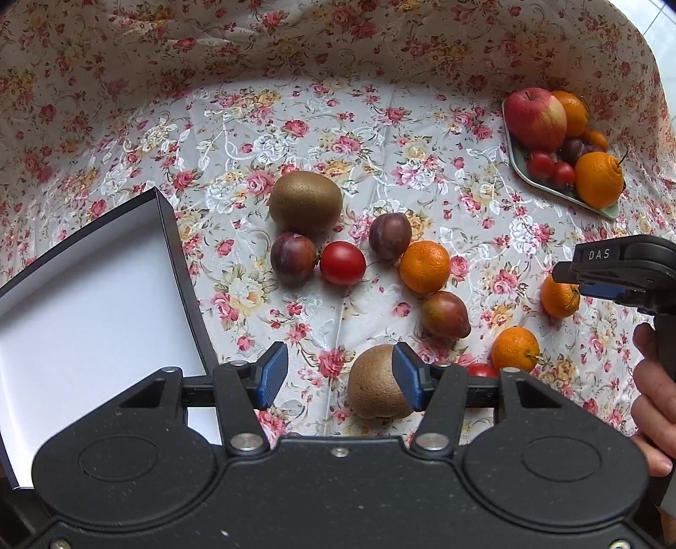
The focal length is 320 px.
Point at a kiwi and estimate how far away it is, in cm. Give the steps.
Pixel: (306, 202)
Endpoints: (270, 196), (341, 209)
Apparent size = sqrt((341 - 270)^2 + (209 - 196)^2) = 72 px
Physical size: about 5.4 cm
Depth = focal length * physical size / apparent size = 320 * 5.4 / 72 = 24.0 cm
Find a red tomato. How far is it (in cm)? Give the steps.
Pixel: (341, 262)
Endpoints: (320, 258), (365, 269)
Apparent size = sqrt((365 - 320)^2 + (269 - 258)^2) = 46 px
Physical size: about 3.3 cm
Depth = focal length * physical size / apparent size = 320 * 3.3 / 46 = 23.0 cm
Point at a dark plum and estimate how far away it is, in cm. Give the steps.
Pixel: (292, 252)
Endpoints: (281, 282), (303, 235)
Apparent size = sqrt((303 - 281)^2 + (282 - 235)^2) = 52 px
Physical size: about 3.7 cm
Depth = focal length * physical size / apparent size = 320 * 3.7 / 52 = 22.8 cm
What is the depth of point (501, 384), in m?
0.08
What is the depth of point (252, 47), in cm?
27.4
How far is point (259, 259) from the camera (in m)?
0.24
